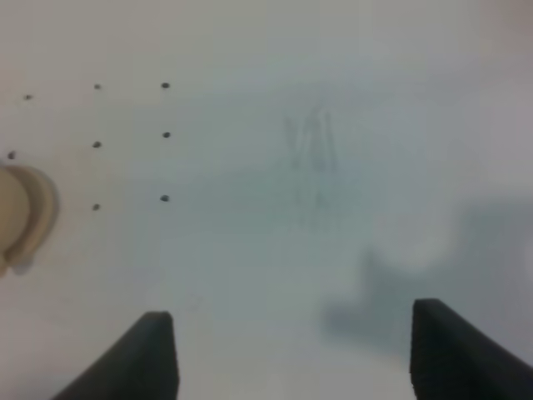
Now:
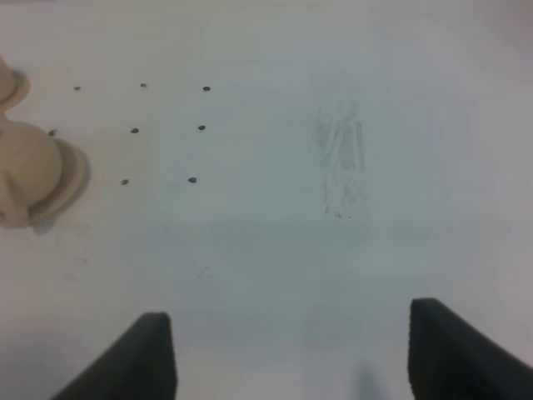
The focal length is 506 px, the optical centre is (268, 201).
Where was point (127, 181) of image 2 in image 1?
[97, 205]
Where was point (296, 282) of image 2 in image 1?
[278, 303]
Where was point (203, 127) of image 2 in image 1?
[167, 134]
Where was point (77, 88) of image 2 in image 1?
[28, 97]
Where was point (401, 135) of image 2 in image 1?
[370, 126]
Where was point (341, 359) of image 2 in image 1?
[326, 377]
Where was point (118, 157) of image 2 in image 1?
[85, 179]
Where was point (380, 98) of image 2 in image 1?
[346, 83]
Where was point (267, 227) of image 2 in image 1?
[245, 245]
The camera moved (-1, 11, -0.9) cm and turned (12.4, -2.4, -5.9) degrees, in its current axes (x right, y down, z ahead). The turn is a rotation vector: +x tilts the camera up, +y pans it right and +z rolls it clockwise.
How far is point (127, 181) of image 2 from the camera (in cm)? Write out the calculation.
Match in image 1: (97, 205)
Lens distortion: small
Without the rotation = (97, 205) rotated by (-12.4, 2.4, 5.9) degrees = (112, 299)
Parallax in y = 299 - 181 = 118 px
Pixels from centre = 299 - 201 = 98 px
Depth = (focal length * move down - pixels from centre * move ahead) / parallax = (506 * 11 - 98 * (-0.9)) / 118 = (5566 - (-88.2)) / 118 = 5654.2 / 118 = 47.9 cm
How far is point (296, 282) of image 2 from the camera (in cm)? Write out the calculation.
Match in image 1: (278, 303)
Lens distortion: small
Without the rotation = (278, 303) rotated by (-12.4, 2.4, 5.9) degrees = (284, 426)
Parallax in y = 426 - 282 = 144 px
Pixels from centre = 426 - 201 = 225 px
Depth = (focal length * move down - pixels from centre * move ahead) / parallax = (506 * 11 - 225 * (-0.9)) / 144 = (5566 - (-202.5)) / 144 = 5768.5 / 144 = 40.1 cm
